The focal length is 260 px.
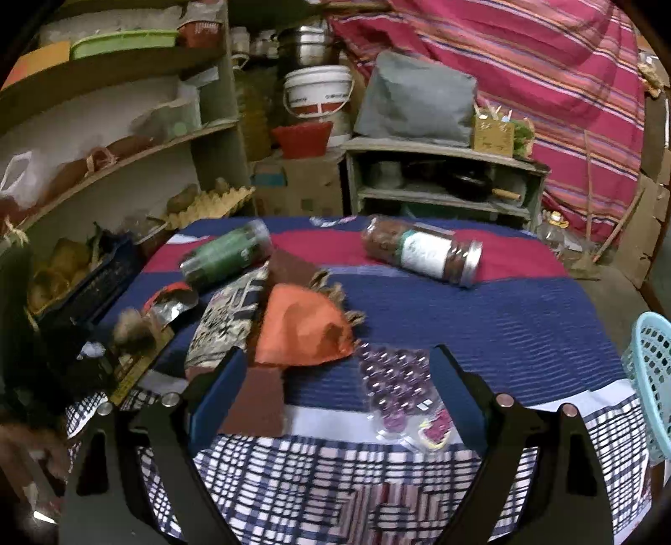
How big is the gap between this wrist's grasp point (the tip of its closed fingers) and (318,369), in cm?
10.8

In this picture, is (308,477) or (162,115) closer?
(308,477)

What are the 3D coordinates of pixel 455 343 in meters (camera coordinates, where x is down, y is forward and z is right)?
(0.065, 0.226, 0.115)

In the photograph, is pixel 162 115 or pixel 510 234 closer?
pixel 510 234

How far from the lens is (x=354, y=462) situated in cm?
15.3

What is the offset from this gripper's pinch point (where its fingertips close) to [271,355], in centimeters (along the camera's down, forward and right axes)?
(2.5, 5.9, -5.1)

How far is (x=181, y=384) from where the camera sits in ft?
0.690

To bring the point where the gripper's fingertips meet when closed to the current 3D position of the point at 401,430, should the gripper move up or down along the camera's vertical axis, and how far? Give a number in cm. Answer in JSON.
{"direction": "down", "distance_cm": 8.1}

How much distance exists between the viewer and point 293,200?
2.910ft

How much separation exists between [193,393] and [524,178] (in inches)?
41.60

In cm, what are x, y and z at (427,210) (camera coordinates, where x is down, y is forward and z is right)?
(-27.6, 101.6, 38.3)

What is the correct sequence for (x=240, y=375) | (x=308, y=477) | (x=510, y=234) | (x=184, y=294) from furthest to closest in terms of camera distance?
1. (x=510, y=234)
2. (x=184, y=294)
3. (x=308, y=477)
4. (x=240, y=375)

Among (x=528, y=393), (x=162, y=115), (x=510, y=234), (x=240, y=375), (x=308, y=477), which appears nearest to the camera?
(x=240, y=375)

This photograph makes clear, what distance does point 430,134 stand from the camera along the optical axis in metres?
0.804

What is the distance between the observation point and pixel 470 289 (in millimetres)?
280

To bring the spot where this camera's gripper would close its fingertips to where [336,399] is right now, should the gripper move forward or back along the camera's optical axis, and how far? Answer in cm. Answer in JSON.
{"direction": "forward", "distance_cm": 6.9}

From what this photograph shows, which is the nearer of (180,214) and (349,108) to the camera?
(180,214)

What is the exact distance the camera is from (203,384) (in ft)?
0.253

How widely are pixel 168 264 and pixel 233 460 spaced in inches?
14.13

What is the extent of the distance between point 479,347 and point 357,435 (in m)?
0.141

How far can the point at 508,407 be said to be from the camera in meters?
0.062

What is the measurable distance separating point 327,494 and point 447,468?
8.8 centimetres

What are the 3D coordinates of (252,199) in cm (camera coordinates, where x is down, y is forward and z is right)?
(-28.9, 91.2, -31.9)

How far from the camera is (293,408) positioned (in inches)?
7.63

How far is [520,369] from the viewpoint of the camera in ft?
0.614

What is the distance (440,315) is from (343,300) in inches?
4.28

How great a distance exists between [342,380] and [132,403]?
0.227 metres
